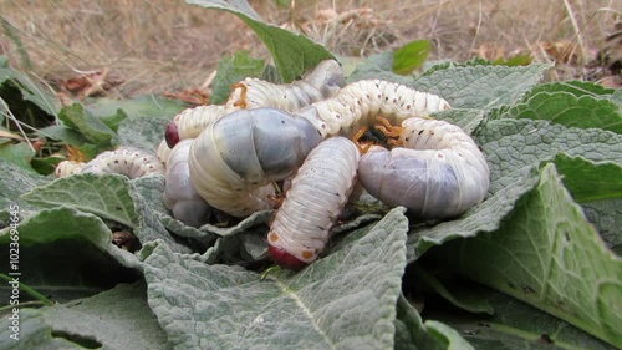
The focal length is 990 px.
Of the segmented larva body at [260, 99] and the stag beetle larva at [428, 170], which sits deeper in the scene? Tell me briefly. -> The segmented larva body is more distant.
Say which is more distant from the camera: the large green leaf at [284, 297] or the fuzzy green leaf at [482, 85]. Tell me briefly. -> It's the fuzzy green leaf.
